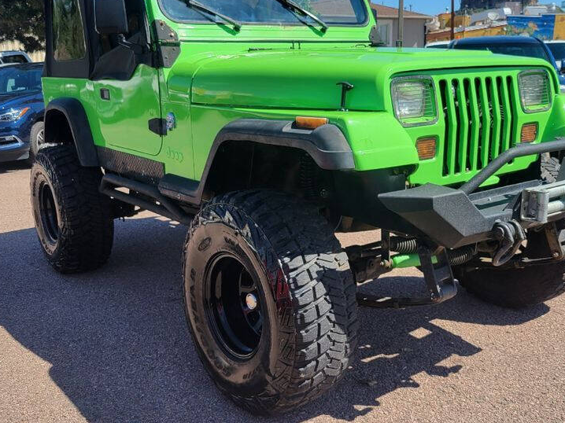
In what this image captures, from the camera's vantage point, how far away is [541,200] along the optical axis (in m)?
2.40

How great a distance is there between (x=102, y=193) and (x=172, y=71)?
1560 millimetres

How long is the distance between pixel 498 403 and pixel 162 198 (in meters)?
2.11

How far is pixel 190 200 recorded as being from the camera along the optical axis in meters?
3.19

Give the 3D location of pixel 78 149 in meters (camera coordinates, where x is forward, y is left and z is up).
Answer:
(4.39, 1.44, 0.44)

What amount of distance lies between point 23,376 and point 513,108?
283 cm

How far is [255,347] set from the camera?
298cm

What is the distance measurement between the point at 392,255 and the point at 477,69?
0.98m

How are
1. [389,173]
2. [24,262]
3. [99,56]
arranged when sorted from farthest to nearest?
[24,262], [99,56], [389,173]

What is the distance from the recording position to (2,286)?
473 cm

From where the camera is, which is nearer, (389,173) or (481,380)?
(389,173)

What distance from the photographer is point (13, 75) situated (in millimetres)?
11077

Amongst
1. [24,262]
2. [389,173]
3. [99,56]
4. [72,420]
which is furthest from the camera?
[24,262]

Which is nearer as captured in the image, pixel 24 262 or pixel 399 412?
pixel 399 412

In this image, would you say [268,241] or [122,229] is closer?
[268,241]

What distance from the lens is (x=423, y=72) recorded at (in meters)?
2.52

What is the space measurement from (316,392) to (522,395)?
101 cm

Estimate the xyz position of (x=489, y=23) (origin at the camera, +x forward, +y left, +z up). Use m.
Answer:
(35.81, -12.39, 11.27)

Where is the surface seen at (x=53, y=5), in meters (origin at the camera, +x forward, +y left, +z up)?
(4.81, 1.78, 1.61)

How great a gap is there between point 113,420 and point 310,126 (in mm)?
1626

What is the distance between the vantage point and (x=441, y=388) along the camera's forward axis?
2966mm

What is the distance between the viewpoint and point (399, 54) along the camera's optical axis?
2813 mm

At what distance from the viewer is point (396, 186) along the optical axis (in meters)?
2.46
